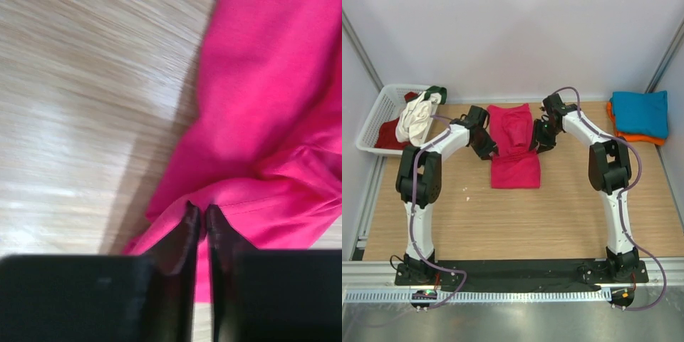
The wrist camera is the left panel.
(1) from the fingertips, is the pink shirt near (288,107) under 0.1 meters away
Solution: yes
